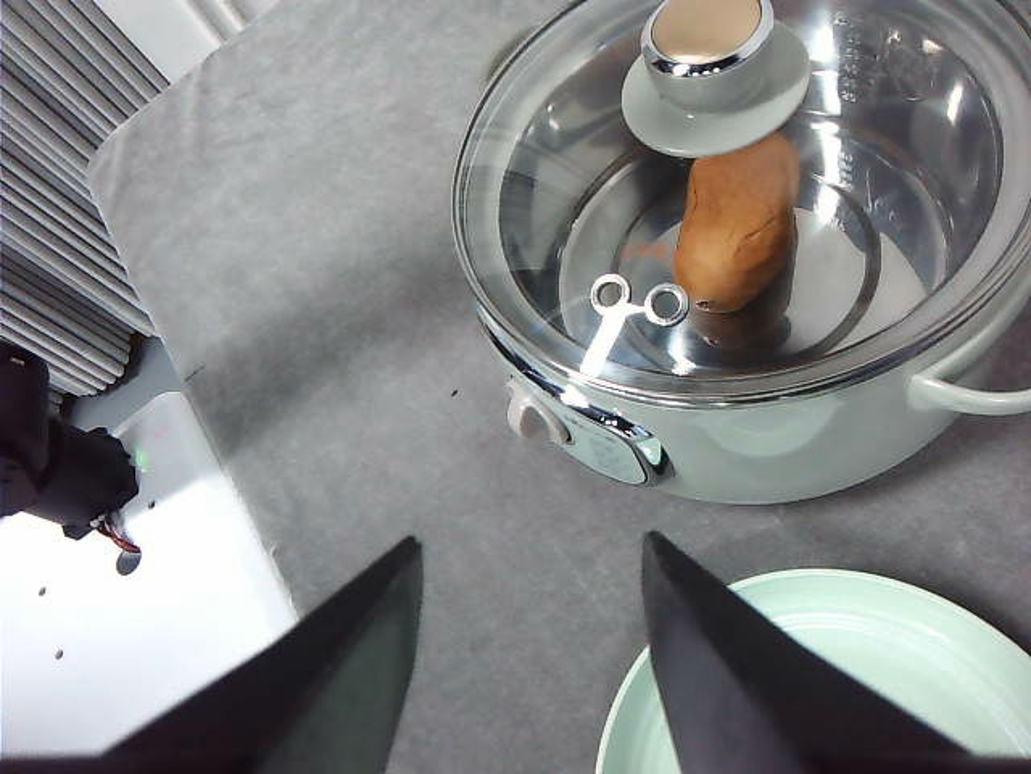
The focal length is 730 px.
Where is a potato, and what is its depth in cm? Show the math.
Location: (735, 245)
Opposite edges: (686, 211), (795, 231)
Apparent span = √((795 − 686)² + (231 − 211)²) = 111 px
Physical span ≈ 5.2 cm
Depth = focal length × physical span / apparent span = 730 × 5.2 / 111 = 34.2 cm
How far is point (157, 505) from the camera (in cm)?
49.8
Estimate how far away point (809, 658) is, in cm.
8.5
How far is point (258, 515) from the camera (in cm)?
46.8
